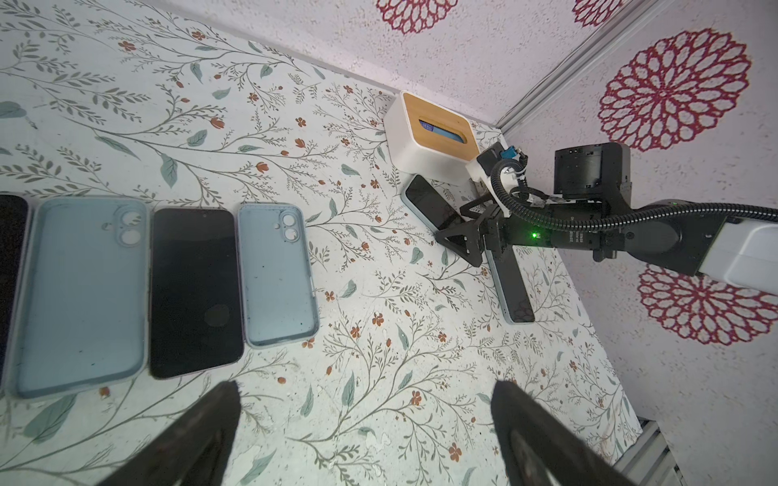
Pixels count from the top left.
(1) How long is the pale blue-grey phone case @ (276, 284), measured along its longest visible side, in cm? Just the number.
Solution: 14.9
(2) 3.5 cm: is the pale blue-grey phone case @ (276, 284) wider than that?
Solution: Yes
